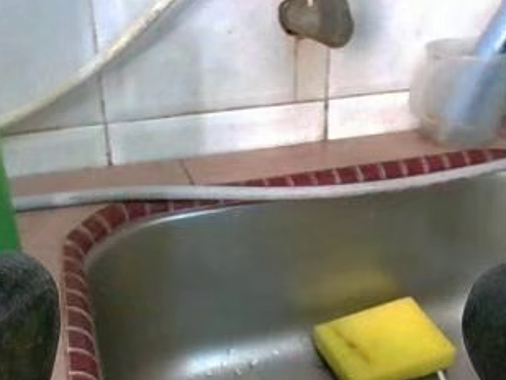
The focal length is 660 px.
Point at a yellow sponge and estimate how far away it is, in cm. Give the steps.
Location: (382, 346)
Edges: (330, 363), (437, 328)
Span in the image = √((437 − 330)² + (363 − 328)²) = 113 px
Physical span ≈ 9.6 cm
Distance from the camera = focal length × physical span ÷ span in the image = 660 × 9.6 ÷ 113 = 56.1 cm
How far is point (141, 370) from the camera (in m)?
0.49
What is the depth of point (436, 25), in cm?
56.2
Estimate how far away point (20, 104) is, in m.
0.50
